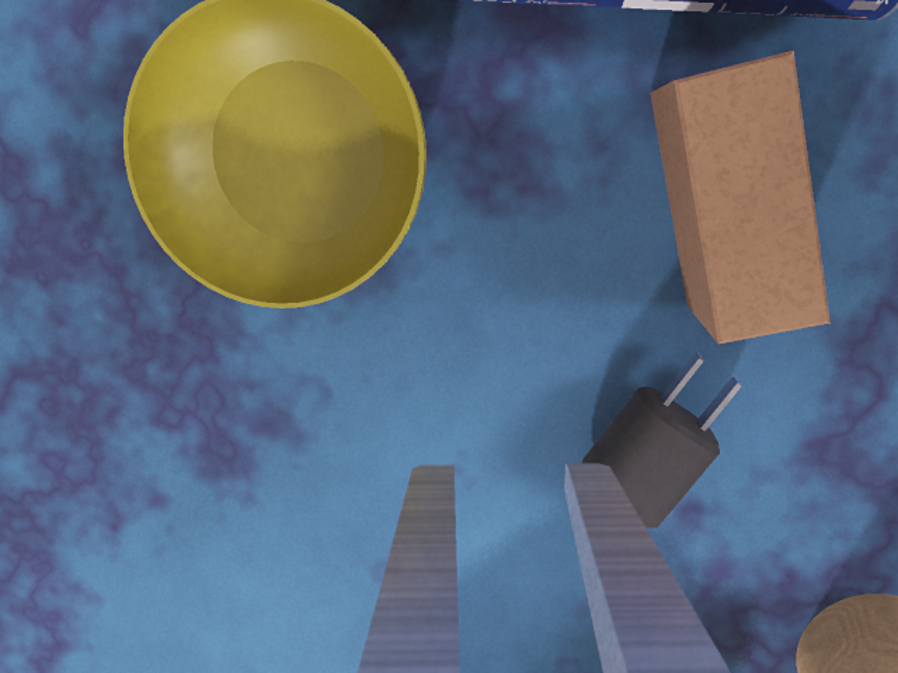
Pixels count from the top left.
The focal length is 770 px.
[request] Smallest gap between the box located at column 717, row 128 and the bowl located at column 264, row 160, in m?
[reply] about 0.060 meters
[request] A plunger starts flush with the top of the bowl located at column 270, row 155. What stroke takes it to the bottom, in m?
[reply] about 0.022 meters
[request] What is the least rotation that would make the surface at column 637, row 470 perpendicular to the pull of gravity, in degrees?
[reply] about 5°
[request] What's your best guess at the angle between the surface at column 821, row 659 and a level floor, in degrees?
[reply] about 86°
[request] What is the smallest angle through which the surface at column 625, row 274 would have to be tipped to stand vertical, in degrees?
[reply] about 90°
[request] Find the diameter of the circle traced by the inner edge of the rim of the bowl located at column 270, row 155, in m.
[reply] about 0.081 meters
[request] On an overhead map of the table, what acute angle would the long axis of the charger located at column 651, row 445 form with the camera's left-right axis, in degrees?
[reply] about 57°
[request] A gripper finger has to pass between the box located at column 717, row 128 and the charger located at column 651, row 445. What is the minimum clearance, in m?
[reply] about 0.012 meters
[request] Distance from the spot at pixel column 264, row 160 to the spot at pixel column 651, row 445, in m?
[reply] about 0.139 meters
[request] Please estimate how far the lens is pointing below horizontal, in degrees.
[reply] about 74°
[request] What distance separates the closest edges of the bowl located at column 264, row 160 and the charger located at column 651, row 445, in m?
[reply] about 0.080 meters
